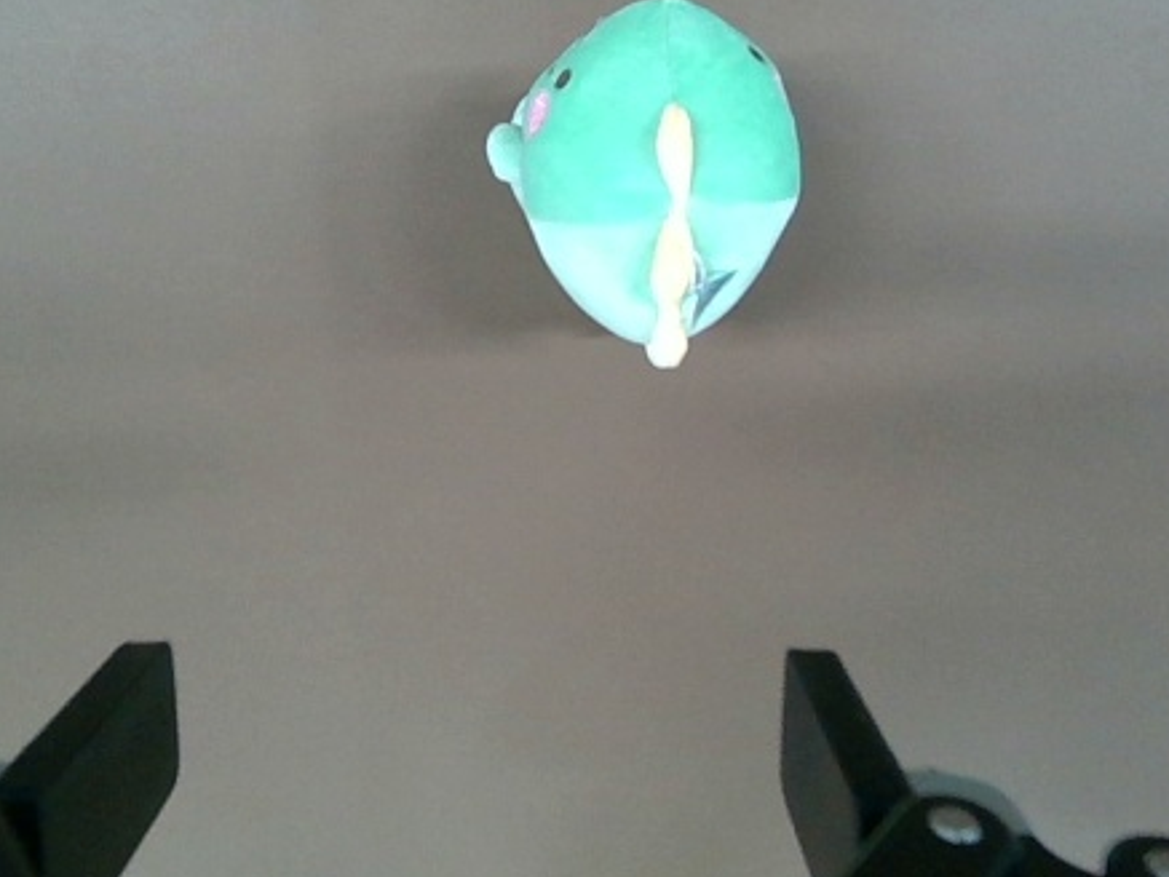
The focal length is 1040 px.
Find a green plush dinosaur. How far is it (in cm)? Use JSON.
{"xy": [648, 159], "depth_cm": 34.7}
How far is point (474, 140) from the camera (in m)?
0.524
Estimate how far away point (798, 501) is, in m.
0.563
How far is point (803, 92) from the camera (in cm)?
51.6
